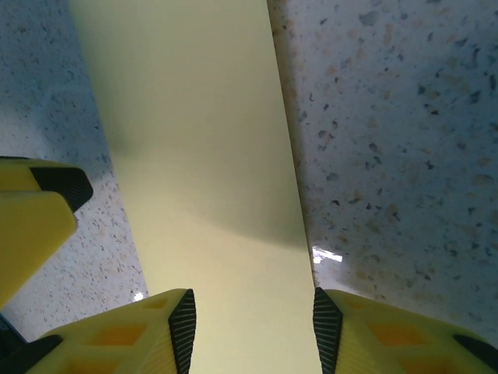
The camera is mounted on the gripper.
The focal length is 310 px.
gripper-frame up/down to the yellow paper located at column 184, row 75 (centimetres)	up 6
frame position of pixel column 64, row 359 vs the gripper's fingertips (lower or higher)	lower
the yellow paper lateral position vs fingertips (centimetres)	left 3
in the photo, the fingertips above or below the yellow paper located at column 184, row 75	below
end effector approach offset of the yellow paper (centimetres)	5
